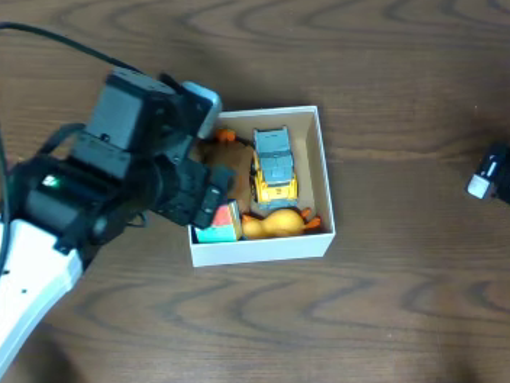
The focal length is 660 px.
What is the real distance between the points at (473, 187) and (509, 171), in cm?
4.2
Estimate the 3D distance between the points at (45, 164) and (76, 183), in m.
0.029
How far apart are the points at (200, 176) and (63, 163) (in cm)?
16.2
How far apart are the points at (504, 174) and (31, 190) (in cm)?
52.4
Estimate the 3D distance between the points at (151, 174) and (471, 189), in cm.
39.2
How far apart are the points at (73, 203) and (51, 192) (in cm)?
1.9
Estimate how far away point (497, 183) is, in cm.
73.4
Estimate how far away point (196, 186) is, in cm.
62.5
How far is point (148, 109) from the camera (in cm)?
52.4
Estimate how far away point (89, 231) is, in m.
0.471
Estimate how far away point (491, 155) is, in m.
0.754
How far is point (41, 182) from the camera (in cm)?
47.9
